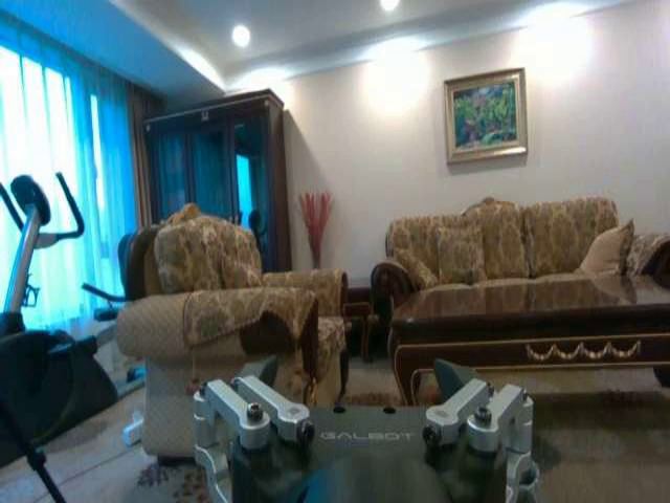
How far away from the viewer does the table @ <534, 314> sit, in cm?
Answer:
151
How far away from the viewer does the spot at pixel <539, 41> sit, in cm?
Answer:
334
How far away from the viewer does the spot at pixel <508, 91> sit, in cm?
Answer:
339
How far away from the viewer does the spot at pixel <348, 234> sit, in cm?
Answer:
377
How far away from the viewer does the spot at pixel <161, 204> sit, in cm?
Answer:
387
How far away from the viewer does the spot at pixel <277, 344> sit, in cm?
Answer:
145
